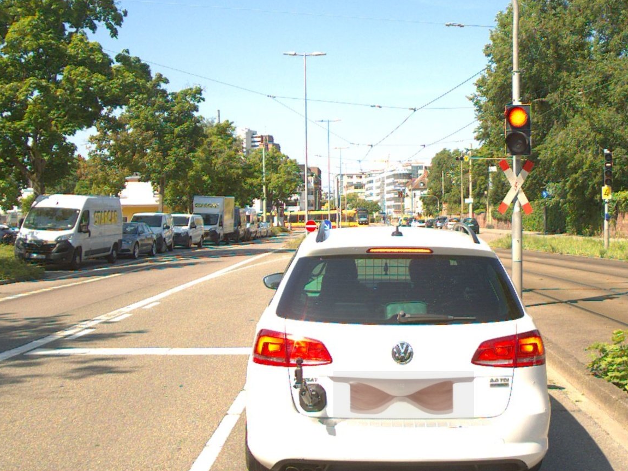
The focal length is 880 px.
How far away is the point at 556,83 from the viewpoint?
57474 mm

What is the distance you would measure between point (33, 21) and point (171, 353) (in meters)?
25.2

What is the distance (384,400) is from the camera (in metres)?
4.32

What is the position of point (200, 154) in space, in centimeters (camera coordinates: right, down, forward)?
(-808, -550, 6372)

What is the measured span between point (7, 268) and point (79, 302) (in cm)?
1032

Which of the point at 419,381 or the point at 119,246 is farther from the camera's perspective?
the point at 119,246

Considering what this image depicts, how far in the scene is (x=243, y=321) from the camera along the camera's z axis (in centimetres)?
1321

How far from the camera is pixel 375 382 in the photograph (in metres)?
4.43

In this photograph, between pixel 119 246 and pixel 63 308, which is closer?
pixel 63 308

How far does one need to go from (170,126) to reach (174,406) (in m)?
49.8

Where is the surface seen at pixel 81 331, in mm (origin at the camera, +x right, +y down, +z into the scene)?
(-3172, 1248, 12355)

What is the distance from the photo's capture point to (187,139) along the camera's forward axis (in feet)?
185

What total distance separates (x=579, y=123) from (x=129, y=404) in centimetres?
4939

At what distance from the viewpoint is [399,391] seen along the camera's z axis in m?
4.53

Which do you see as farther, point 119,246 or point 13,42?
point 119,246

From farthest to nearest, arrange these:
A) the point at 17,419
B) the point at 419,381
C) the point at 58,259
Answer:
the point at 58,259, the point at 17,419, the point at 419,381

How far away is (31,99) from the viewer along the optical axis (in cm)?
3243

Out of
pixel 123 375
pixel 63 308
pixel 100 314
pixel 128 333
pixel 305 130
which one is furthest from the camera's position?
pixel 305 130

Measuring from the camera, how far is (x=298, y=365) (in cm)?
449

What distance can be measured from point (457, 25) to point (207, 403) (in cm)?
1499

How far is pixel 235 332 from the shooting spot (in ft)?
39.2

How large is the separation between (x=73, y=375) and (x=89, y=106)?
92.3 ft

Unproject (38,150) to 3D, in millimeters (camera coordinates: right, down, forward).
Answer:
(-10591, -3123, 34844)
